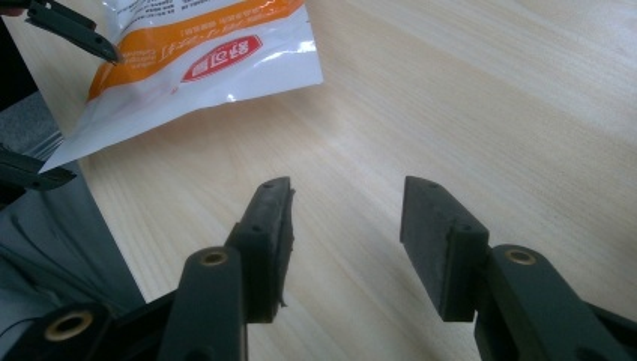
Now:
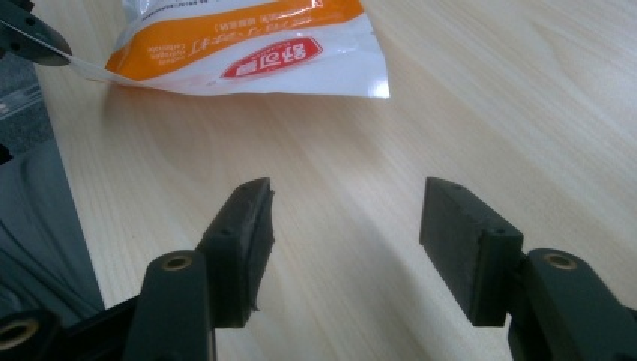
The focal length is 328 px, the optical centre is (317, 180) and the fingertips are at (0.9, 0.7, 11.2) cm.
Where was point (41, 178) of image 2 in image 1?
[58, 193]
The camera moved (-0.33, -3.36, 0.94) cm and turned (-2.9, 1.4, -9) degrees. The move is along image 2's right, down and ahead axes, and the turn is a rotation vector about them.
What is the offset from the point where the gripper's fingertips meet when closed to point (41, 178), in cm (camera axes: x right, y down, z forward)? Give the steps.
Match in image 1: (58, 193)
Lens distortion: small
Corrected for the turn = (58, 193) rotated by (2.9, -1.4, 9) degrees = (47, 134)
Disparity in y = 134 - 178 = -44 px
Pixels from centre = 134 - 180 = -46 px
Depth = (focal length * move down - pixels from centre * move ahead) / disparity = (328 * (-3.36) - (-46) * 0.94) / (-44) = (-1102.08 - (-43.24)) / (-44) = -1058.84 / (-44) = 24.1 cm
Right of the camera ≈ -20.6 cm
Down from the camera ≈ -0.2 cm
From the fingertips = (right, down, depth) - fingertips = (-20.6, -0.2, 24.1) - (0.9, 0.7, 11.2) = (-21.5, -0.9, 12.9) cm
Between the fingers? no
